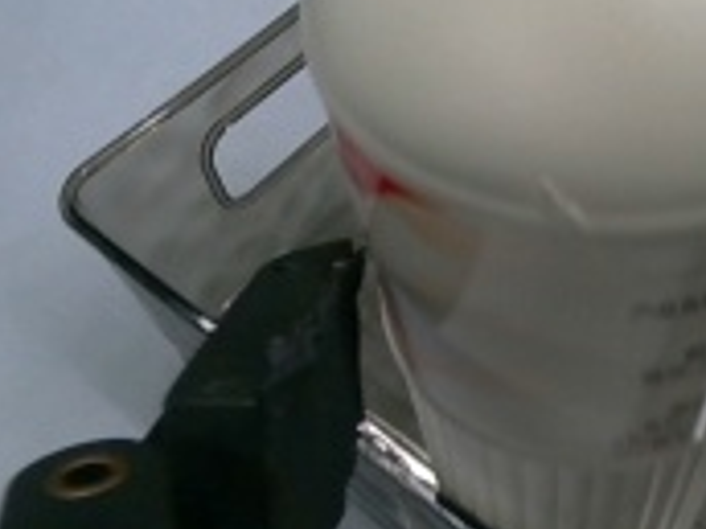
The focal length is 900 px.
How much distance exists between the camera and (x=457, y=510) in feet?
0.487

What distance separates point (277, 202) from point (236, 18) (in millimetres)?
116

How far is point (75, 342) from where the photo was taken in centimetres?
27.5

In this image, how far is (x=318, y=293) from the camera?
9.0 centimetres

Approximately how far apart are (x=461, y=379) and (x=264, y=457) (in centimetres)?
4.0

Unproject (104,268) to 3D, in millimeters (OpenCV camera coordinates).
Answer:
(-73, 1, 288)

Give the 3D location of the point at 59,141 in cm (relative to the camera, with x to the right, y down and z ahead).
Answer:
(-9.7, -4.2, 32.1)

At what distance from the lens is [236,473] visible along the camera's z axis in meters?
0.073

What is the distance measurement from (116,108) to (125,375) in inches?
4.19

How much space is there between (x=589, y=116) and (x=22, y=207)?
0.874 ft

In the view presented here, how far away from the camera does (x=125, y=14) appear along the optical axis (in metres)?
0.354

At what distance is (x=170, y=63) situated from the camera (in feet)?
1.098

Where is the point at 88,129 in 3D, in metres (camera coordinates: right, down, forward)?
(-0.088, -0.046, 0.323)

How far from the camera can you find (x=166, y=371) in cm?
26.3

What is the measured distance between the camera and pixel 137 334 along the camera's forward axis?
272 mm

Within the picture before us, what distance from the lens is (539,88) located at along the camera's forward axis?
72 mm
